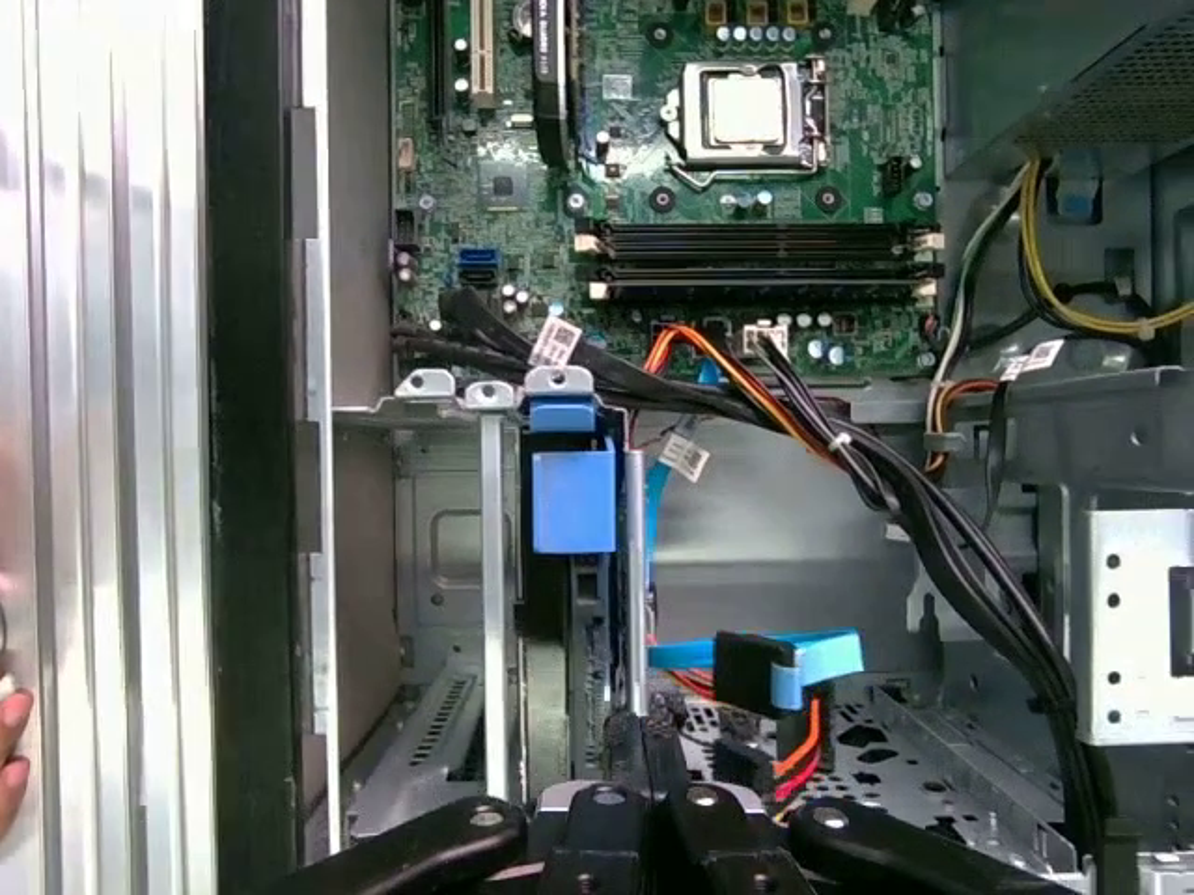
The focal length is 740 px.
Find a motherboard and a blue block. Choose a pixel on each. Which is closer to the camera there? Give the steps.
Motherboard: at (627, 168), depth ≈ 33.0 cm
Blue block: at (573, 498), depth ≈ 19.1 cm
Depths: 19.1 < 33.0
Answer: blue block
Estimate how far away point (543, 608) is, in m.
0.195
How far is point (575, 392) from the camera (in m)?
0.188
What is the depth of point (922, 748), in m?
0.282
